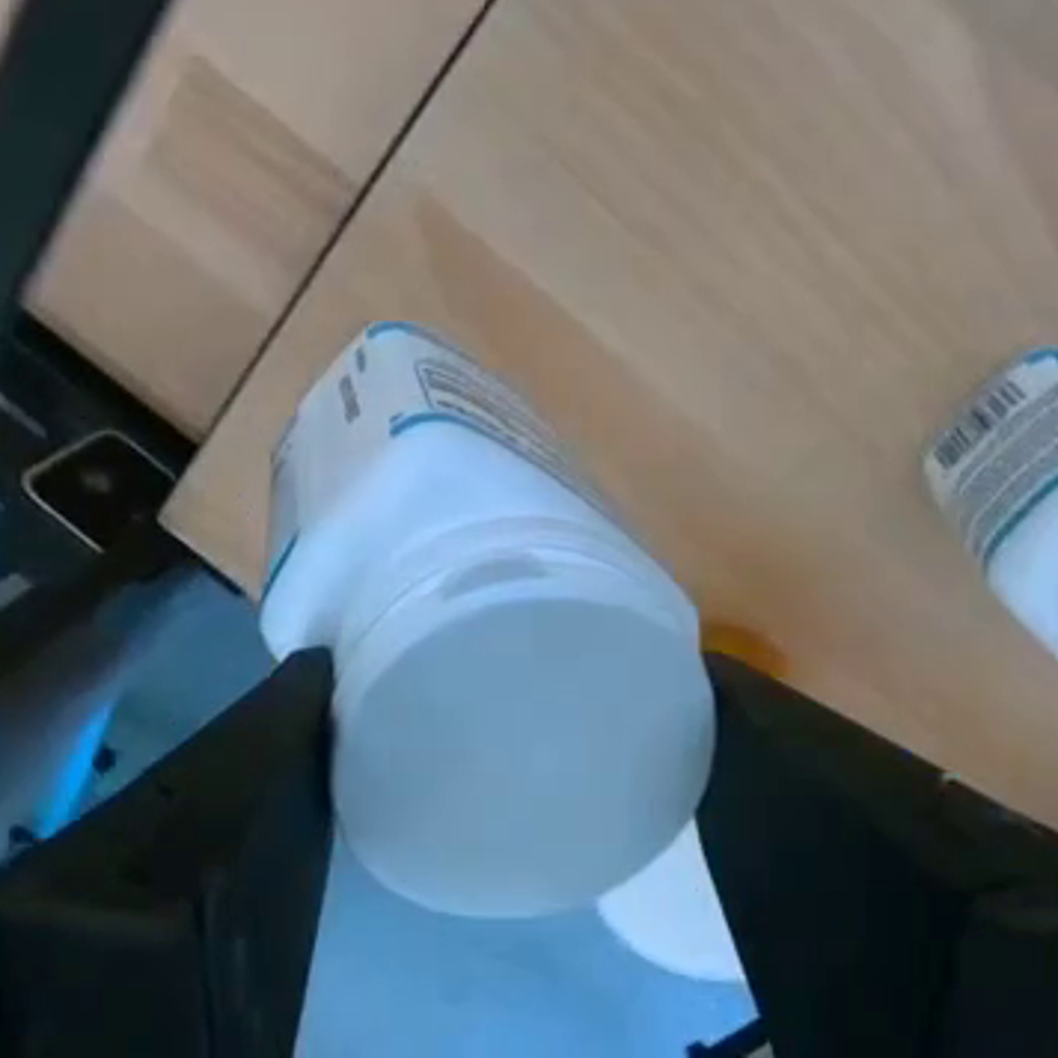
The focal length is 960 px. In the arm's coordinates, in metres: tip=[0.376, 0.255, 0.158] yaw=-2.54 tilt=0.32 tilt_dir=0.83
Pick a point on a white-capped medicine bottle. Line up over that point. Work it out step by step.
White-capped medicine bottle: pixel (509, 702)
Going straight down, the gripper lands at: (531, 684)
Offset right in the image ≈ 0.002 m
Offset up in the image ≈ 0.011 m
Image right, in the arm's axes = (cos(yaw), sin(yaw)) = (cos(-2.54), sin(-2.54)) = (-0.824, -0.566)
Image up, in the arm's axes = (-sin(yaw), cos(yaw)) = (0.566, -0.824)
Move = offset right * image right + offset up * image up = 0.002 * (-0.824, -0.566) + 0.011 * (0.566, -0.824) = (0.005, -0.010) m
New position = tip + move = (0.376, 0.255) + (0.005, -0.010) = (0.381, 0.245) m
Distance to move = sqrt(0.005^2 + (-0.010)^2) = 0.011 m
Already lined up (within 0.02 m)? 0.011 < 0.02, so yes
